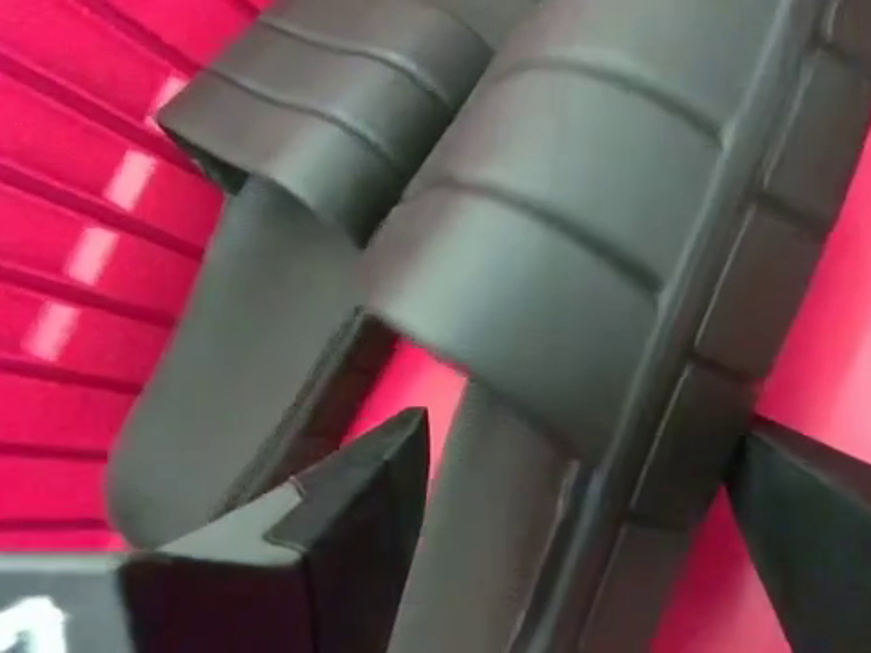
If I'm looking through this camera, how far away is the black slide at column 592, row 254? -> It's about 3 in away.
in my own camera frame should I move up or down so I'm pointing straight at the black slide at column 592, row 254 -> Up, in its own frame.
